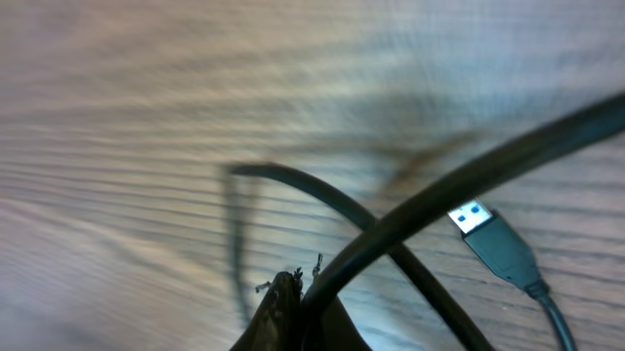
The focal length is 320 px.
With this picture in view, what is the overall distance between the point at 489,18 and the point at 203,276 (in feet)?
0.582

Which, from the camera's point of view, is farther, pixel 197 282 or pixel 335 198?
pixel 197 282

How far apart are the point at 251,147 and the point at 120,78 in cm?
8.7

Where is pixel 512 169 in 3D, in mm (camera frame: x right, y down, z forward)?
(79, -2, 122)

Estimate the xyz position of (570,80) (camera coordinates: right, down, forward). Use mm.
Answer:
(95, -34, 114)

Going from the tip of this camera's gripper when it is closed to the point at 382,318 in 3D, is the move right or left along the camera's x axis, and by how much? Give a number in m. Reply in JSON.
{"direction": "right", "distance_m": 0.033}

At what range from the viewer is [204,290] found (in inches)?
6.73

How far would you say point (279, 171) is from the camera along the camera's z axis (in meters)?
0.151

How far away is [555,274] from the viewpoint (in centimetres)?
12.2

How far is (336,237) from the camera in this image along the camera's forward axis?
0.146m

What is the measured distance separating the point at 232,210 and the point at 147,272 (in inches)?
2.74

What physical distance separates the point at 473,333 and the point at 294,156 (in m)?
0.108

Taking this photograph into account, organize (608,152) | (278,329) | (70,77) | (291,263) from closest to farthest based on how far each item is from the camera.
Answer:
(278,329) → (608,152) → (291,263) → (70,77)

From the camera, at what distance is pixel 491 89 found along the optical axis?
12.2 cm

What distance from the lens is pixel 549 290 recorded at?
12.3 cm

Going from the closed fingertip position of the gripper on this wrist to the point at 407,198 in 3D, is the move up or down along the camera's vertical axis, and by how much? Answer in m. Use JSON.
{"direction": "up", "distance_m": 0.024}

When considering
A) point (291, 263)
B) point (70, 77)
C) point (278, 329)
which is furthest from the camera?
point (70, 77)

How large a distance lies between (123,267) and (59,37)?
0.139m

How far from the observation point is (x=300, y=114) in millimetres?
145

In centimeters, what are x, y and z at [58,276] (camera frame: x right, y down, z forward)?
(-16.3, 6.6, 20.3)

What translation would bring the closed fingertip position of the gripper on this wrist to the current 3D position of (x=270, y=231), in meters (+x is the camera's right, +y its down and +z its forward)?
(-0.019, -0.007, 0.061)

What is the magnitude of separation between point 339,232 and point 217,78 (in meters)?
0.095

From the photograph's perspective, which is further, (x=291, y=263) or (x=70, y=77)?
(x=70, y=77)

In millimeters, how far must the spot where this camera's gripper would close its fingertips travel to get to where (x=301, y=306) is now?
23

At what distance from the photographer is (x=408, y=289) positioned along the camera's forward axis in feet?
0.455

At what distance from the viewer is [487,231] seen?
119 millimetres

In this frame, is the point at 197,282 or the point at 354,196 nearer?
the point at 354,196
